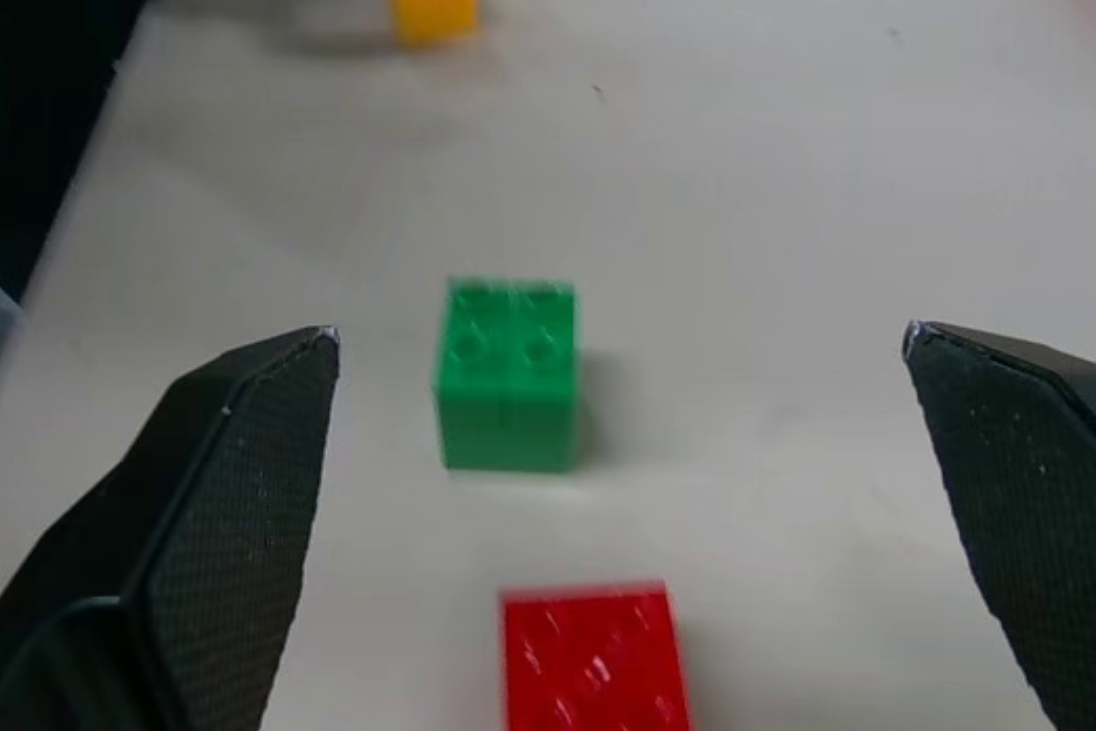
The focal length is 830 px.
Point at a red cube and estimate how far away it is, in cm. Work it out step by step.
Position in the image: (595, 677)
Edge pixels: (502, 678), (682, 672)
Size in the image = √((682 - 502)² + (678 - 672)²) = 180 px
Actual size ≈ 3.1 cm
Depth = focal length · actual size / size in the image = 830 · 3.1 / 180 = 14.3 cm
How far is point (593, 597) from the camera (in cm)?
14.8
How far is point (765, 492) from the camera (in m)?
0.192
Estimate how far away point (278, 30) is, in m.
0.316
